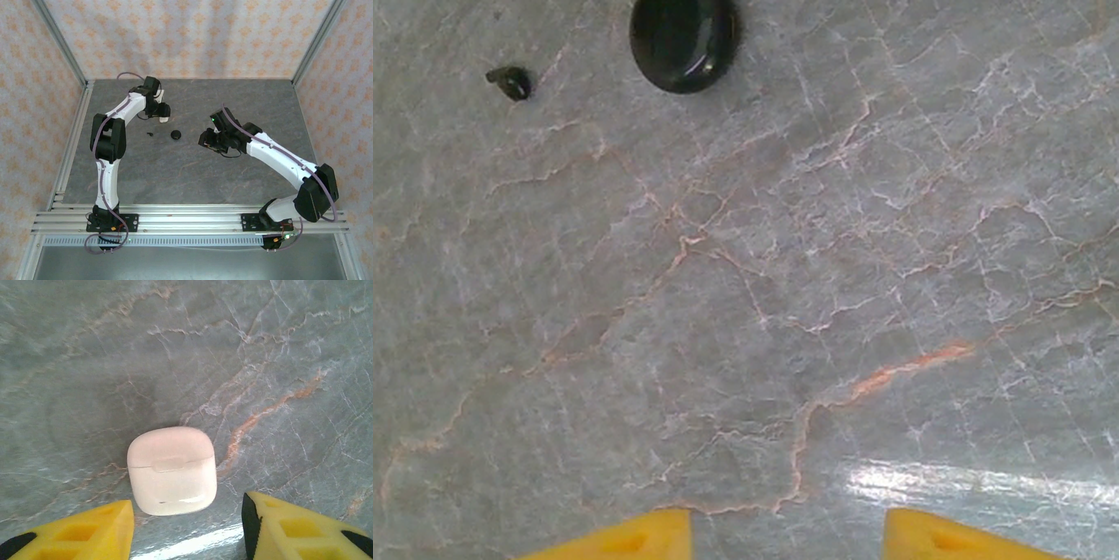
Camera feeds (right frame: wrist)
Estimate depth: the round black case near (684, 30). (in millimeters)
It's roughly 255 millimeters from the lens.
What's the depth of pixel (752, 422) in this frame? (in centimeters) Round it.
I'd estimate 29 centimeters.
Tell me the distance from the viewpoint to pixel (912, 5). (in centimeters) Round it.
Its depth is about 22 centimeters.
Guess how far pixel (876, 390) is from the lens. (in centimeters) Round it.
Depth: 25 centimeters.
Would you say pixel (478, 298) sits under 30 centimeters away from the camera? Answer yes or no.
no
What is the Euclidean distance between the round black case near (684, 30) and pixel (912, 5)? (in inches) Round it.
The distance is about 4 inches.
